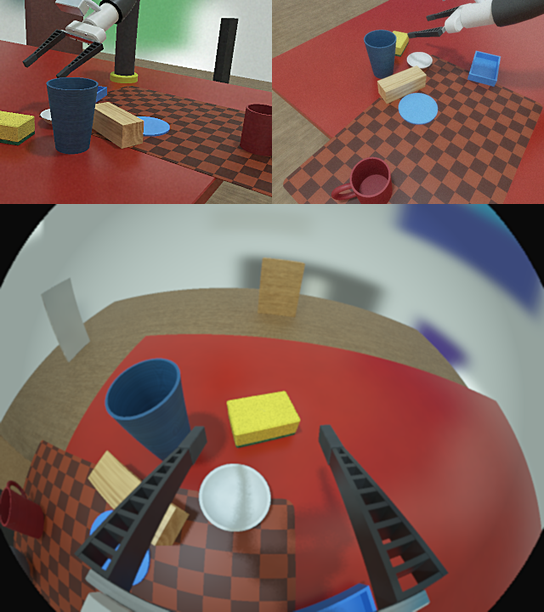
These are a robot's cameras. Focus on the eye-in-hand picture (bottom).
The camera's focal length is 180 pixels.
What two moves in the plane normal to the approach direction would put the TCP in line with the cup near 143,396, in cm?
left 14.8 cm; up 1.2 cm
The sponge near 262,418 — depth, in cm?
23.2 cm
What's the along-axis gap between the gripper tips and the cup near 143,396, in cm?
6.1 cm
What's the image-vertical offset of the bowl from the gripper's line in the wrist camera, in cm?
down 10.0 cm
how far ahead of the gripper tips is the bowl along its axis
Report lengths in cm.
2.8 cm
